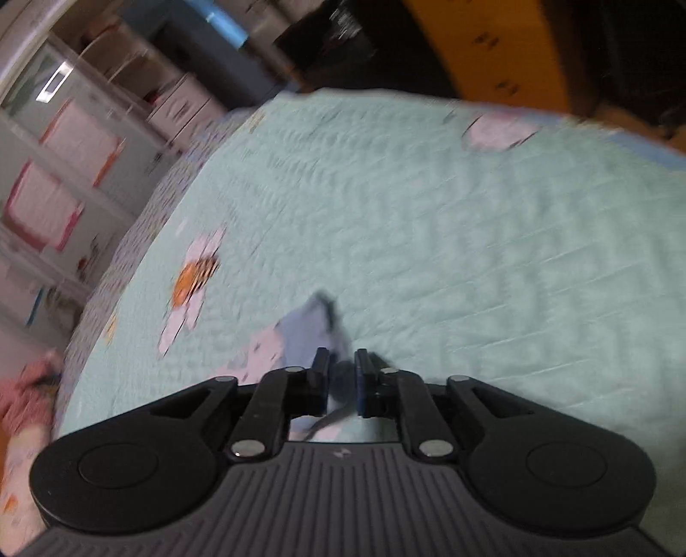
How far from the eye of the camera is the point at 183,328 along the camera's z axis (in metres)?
0.302

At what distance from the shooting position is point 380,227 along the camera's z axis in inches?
7.14

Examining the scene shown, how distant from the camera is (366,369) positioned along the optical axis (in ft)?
0.353

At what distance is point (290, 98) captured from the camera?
0.493 meters

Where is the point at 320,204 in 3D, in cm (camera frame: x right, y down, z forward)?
(-1.8, -5.8, 24.1)

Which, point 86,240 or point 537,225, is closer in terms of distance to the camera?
point 537,225

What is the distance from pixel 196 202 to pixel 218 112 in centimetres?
177.8

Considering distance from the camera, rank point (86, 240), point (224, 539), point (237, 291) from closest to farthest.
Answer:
point (224, 539)
point (237, 291)
point (86, 240)

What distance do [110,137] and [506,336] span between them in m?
2.434

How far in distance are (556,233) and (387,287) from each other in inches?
3.34

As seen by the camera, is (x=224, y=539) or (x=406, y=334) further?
(x=406, y=334)

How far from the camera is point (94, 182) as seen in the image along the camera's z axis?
5.391ft

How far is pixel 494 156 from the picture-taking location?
0.513 feet

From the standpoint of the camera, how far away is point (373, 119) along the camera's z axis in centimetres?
26.4

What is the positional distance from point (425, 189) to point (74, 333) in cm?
175.0

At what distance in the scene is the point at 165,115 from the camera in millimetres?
1710

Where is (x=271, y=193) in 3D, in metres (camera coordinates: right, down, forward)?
(-0.076, -0.090, 0.320)

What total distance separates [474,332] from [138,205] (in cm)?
240.5

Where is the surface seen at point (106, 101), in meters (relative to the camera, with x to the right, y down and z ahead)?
(-1.614, -1.208, 1.457)

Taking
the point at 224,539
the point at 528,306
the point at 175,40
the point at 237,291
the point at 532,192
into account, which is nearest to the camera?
the point at 224,539

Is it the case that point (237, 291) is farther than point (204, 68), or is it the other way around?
point (204, 68)

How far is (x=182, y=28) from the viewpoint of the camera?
213.9 centimetres

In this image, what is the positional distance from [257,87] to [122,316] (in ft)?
11.300
